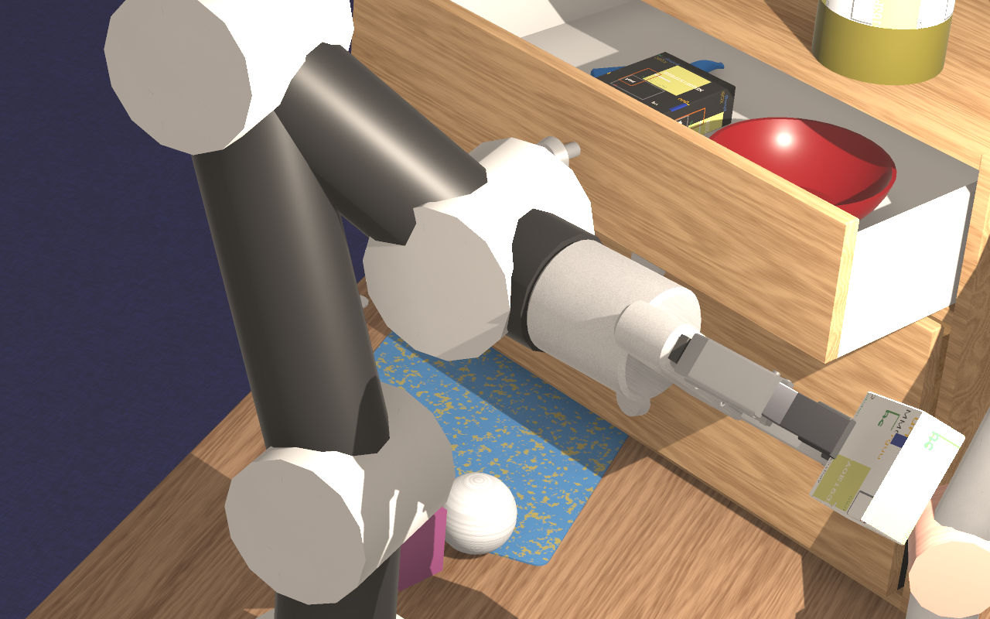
Prompt: Let me know the depth of the ball seen at column 479, row 514. Tell me briefly.
Response: Depth: 6.2 feet.

Prompt: I'd like the distance from the camera to the box seen at column 888, row 466. Tell me briefly.
Response: It's roughly 4.7 feet from the lens.

Prompt: Out of point column 464, row 456 and point column 285, row 569, which is closer in? Tell me briefly.
Response: Point column 285, row 569 is closest.

Prompt: Estimate the camera's range to point column 540, row 80. Tell me briefly.
Response: I'd estimate 6.0 feet.

Prompt: Which one is farther, camera-wise: point column 185, row 145 or point column 216, row 521? Tell me briefly.
Response: The more distant is point column 216, row 521.

Prompt: Compute the depth of point column 190, row 194 in camera coordinates. Tell me briefly.
Response: Somewhere near 12.0 feet.

